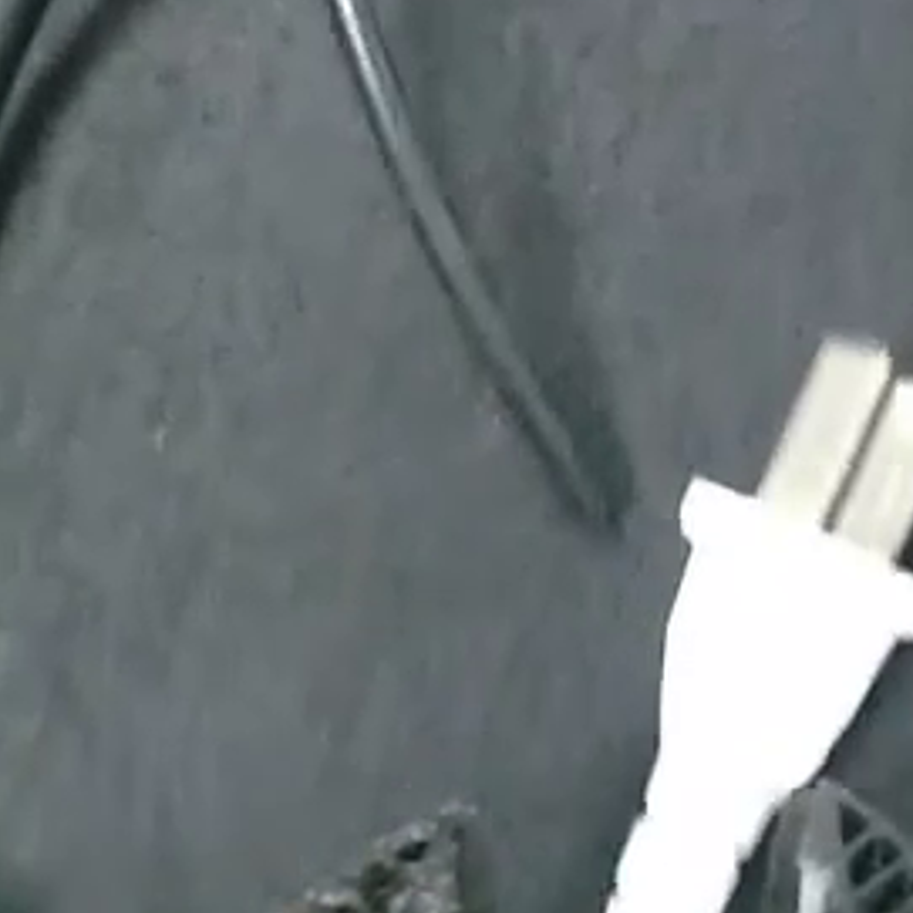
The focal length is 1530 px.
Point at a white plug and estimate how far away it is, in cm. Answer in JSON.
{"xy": [796, 604], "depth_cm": 13.4}
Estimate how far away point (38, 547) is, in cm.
14.2
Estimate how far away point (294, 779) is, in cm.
14.2
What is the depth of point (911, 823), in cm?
14.1
